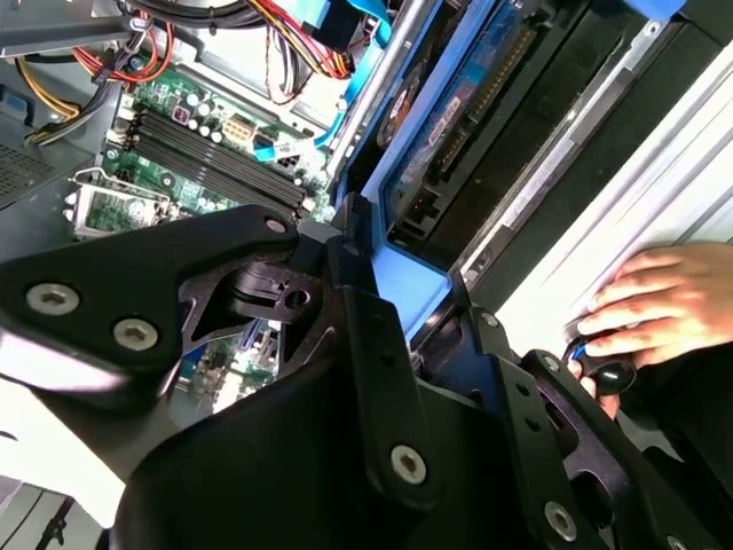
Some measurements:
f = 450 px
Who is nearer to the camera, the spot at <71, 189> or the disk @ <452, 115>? disk @ <452, 115>
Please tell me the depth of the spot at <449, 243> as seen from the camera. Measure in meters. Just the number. 0.14
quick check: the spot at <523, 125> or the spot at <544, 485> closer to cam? spot at <544, 485>
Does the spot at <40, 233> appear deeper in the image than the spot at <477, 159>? yes
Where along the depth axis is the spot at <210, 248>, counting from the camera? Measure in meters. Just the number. 0.09
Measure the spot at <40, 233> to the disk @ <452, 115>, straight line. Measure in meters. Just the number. 0.33
